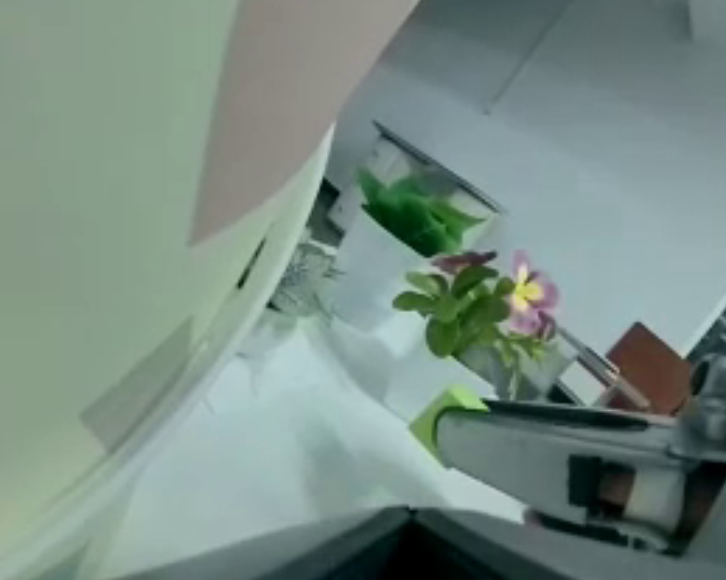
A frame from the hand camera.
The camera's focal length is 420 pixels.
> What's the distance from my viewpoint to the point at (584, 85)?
2239 mm
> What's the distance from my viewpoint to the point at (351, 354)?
352 mm
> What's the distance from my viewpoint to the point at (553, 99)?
2351 mm
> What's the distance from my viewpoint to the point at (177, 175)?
41 mm
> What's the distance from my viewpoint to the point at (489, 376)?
287 mm
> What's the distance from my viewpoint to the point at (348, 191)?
2661 mm
